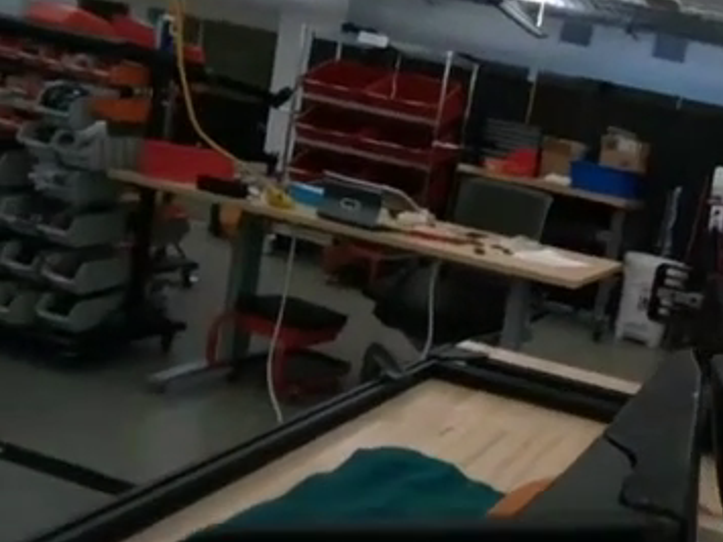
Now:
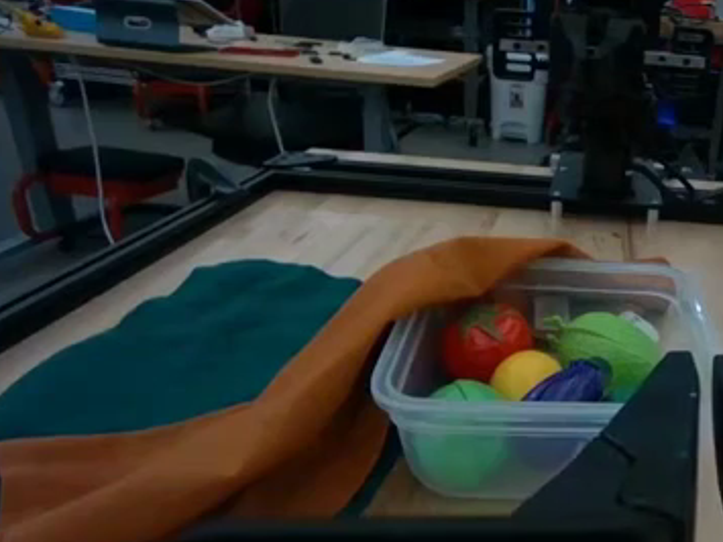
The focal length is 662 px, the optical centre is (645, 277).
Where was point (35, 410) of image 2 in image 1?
out of view
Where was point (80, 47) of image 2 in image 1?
[302, 218]
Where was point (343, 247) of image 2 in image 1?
[480, 448]
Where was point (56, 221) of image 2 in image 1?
[232, 353]
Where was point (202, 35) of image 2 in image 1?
[394, 218]
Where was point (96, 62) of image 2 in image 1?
[309, 228]
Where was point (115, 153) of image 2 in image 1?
[297, 304]
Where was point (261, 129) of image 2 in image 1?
[417, 301]
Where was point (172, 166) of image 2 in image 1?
[337, 320]
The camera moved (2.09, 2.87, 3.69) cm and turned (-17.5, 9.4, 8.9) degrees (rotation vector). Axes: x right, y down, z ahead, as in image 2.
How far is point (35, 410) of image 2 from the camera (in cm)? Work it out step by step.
Match in image 1: out of view, so can't triangulate
Depth by eye ≈ 32.3 cm
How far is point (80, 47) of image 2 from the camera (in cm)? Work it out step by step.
Match in image 1: (302, 218)
Lens distortion: too large to triangulate
Depth by eye ≈ 188.8 cm
